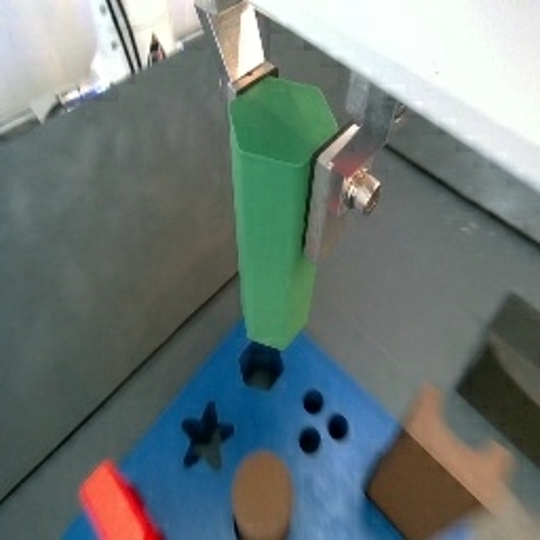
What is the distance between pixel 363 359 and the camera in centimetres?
36.7

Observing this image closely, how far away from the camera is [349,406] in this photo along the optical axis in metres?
0.29

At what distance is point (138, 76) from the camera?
0.35 metres

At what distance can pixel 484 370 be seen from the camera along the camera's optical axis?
1.015 feet

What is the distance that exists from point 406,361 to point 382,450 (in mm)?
117

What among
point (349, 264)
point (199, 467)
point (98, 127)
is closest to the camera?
point (199, 467)

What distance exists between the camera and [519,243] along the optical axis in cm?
44.8

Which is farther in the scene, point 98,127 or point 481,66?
point 98,127

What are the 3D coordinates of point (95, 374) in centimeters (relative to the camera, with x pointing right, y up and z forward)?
(-17.4, -7.9, 34.0)

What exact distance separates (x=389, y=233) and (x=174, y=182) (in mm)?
292

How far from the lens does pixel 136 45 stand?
459mm

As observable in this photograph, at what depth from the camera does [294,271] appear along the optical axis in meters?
0.15

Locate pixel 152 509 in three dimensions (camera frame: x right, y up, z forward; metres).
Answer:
(-0.085, -0.137, 0.253)

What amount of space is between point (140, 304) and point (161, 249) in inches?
2.01

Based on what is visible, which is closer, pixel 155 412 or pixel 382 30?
pixel 382 30

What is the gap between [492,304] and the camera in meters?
0.40

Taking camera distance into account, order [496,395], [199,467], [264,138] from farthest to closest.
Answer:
[496,395] > [199,467] > [264,138]

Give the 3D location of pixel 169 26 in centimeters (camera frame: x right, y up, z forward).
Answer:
(-13.9, 27.5, 48.7)

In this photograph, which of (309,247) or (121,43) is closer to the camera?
(309,247)

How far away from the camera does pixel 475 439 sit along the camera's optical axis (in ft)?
1.06

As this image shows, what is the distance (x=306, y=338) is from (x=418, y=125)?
0.36 metres

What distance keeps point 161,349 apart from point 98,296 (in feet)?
0.27

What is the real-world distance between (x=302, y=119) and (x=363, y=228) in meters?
0.36
